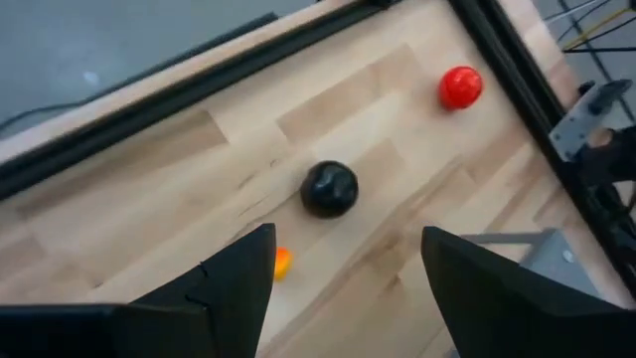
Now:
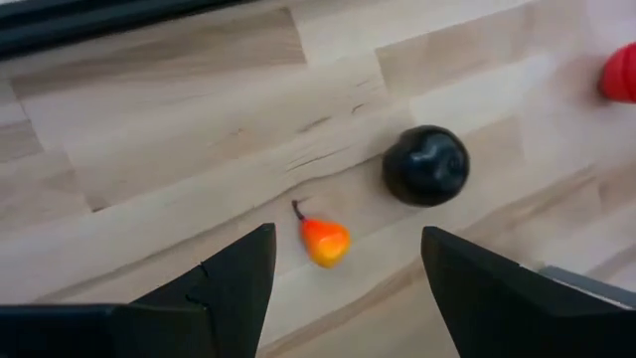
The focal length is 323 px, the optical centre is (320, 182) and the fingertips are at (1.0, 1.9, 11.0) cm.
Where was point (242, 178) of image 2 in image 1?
[205, 231]
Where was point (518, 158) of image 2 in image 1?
[401, 166]
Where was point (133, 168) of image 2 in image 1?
[121, 247]
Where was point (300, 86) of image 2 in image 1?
[228, 158]
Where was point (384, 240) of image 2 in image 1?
[321, 250]
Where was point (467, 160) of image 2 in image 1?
[355, 178]
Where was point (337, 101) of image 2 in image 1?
[257, 161]
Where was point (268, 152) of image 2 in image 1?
[219, 208]
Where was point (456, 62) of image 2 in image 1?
[335, 112]
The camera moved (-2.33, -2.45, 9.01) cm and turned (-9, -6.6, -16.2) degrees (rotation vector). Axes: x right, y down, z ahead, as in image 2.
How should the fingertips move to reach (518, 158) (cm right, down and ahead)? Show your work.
In image 1: (401, 166)
Lens distortion: small
Without the rotation = (401, 166) rotated by (9, 6.6, 16.2) degrees = (452, 144)
Shift in x = 452 - 518 = -66 px
Pixels from centre = 452 - 320 = 132 px
Depth = (focal length * move right - pixels from centre * move ahead) / shift = (323 * (-2.33) - 132 * 9.01) / (-66) = (-752.59 - 1189.32) / (-66) = -1941.91 / (-66) = 29.4 cm
Right of the camera: about 18.2 cm
Down from the camera: about -2.2 cm
Offset = (right, down, depth) - fingertips = (18.2, -2.2, 29.4) - (1.0, 1.9, 11.0) = (17.2, -4.1, 18.4) cm
Is that point where the fingertips would close? no
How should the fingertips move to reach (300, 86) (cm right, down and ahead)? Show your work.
In image 1: (228, 158)
Lens distortion: small
Without the rotation = (228, 158) rotated by (9, 6.6, 16.2) degrees = (282, 88)
Shift in x = 282 - 300 = -18 px
Pixels from centre = 282 - 320 = -38 px
Depth = (focal length * move right - pixels from centre * move ahead) / shift = (323 * (-2.33) - (-38) * 9.01) / (-18) = (-752.59 - (-342.38)) / (-18) = -410.21 / (-18) = 22.8 cm
Right of the camera = (x - centre x) * depth / focal length = (300 - 320) * 22.8 / 323 = -1.4 cm
Down from the camera = (y - centre y) * depth / focal length = (86 - 182) * 22.8 / 323 = -6.8 cm
Offset = (right, down, depth) - fingertips = (-1.4, -6.8, 22.8) - (1.0, 1.9, 11.0) = (-2.4, -8.7, 11.8) cm
Is that point where the fingertips would close? no
